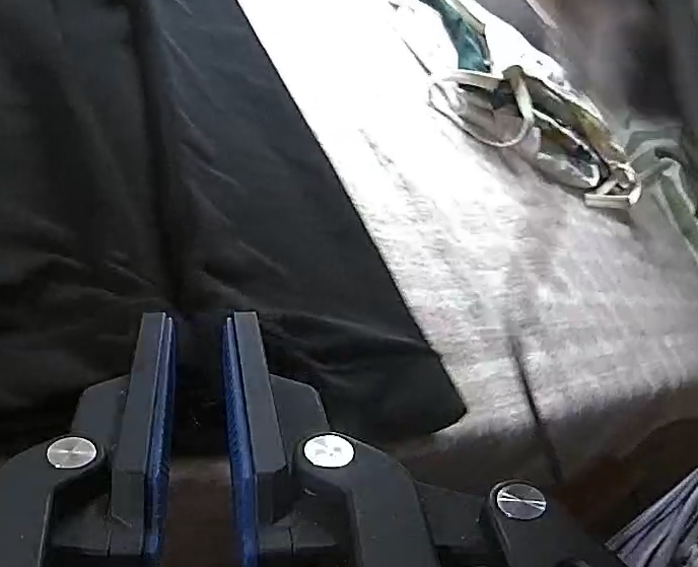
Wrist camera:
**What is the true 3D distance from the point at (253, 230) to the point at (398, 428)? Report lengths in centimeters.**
In the real scene, the point at (253, 230) and the point at (398, 428) are separated by 9.2 cm, point to point.

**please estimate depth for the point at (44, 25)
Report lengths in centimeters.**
In camera coordinates, the point at (44, 25) has a depth of 23.7 cm.

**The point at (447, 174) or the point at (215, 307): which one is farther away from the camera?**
Between the point at (447, 174) and the point at (215, 307), the one lying at greater depth is the point at (447, 174).

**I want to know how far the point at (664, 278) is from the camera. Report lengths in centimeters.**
The camera sees the point at (664, 278) at a depth of 56.2 cm.

